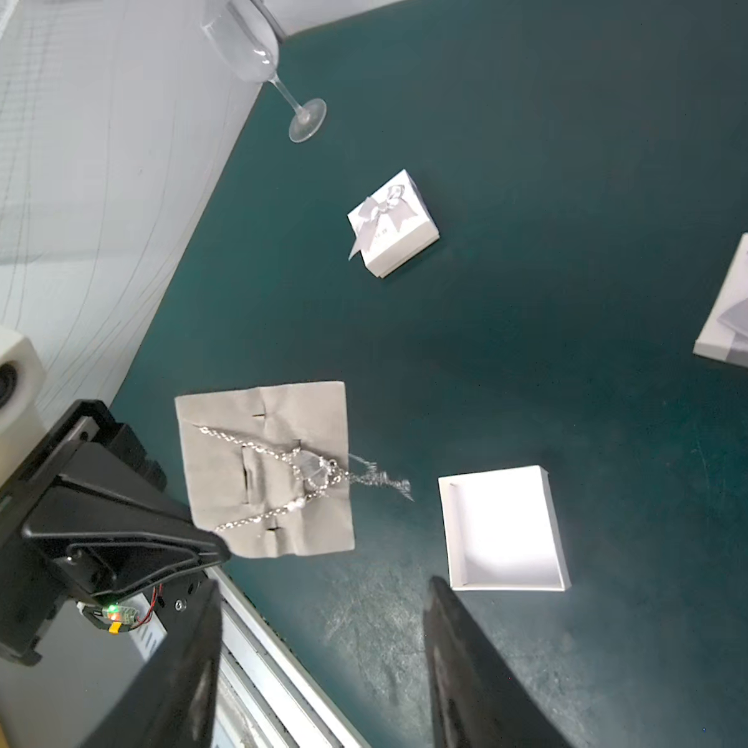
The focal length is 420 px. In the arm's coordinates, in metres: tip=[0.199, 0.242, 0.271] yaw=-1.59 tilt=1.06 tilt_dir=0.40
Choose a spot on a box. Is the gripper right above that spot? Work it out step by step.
Box: pixel (499, 515)
Where the gripper would land: (540, 597)
Gap right in the picture: about -0.016 m
Gap up in the picture: about 0.050 m
Picture right, in the arm's axes = (cos(yaw), sin(yaw)) = (cos(-1.59), sin(-1.59)) = (-0.019, -1.000)
Picture up, in the arm's axes = (-sin(yaw), cos(yaw)) = (1.000, -0.019)
Move = gap right * picture right + gap up * picture up = -0.016 * (-0.019, -1.000) + 0.050 * (1.000, -0.019) = (0.050, 0.015) m
New position = tip + move = (0.199, 0.242) + (0.050, 0.015) = (0.249, 0.257) m
Length of the move = sqrt(0.050^2 + 0.015^2) = 0.052 m
Lined up (within 0.02 m)? 0.052 >= 0.02, so no
